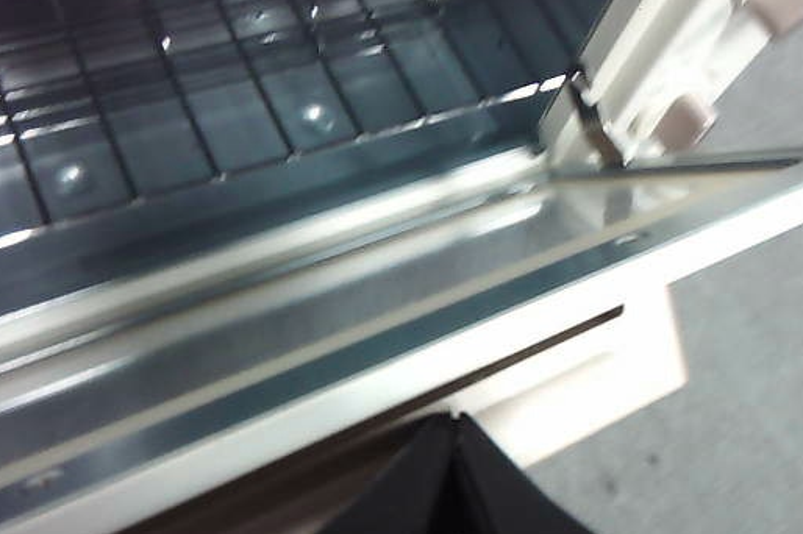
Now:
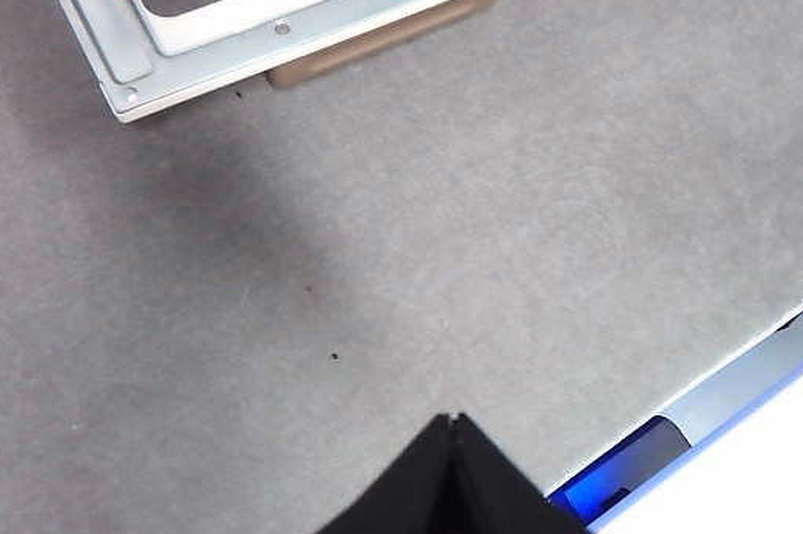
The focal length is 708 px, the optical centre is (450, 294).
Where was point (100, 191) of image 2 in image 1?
out of view
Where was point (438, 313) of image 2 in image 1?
out of view
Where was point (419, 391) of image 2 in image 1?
out of view
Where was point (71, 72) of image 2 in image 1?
out of view
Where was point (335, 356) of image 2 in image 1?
out of view
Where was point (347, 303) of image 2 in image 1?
out of view
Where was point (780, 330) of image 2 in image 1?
out of view
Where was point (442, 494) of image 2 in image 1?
on the gripper
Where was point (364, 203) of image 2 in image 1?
out of view
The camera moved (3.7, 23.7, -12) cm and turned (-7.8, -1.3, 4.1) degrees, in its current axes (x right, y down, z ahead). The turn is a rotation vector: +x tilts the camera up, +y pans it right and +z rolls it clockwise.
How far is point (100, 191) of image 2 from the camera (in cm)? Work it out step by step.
In image 1: out of view, so can't triangulate
Estimated depth: about 34.2 cm
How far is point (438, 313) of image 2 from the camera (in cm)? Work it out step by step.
In image 1: out of view, so can't triangulate
Estimated depth: about 35.4 cm
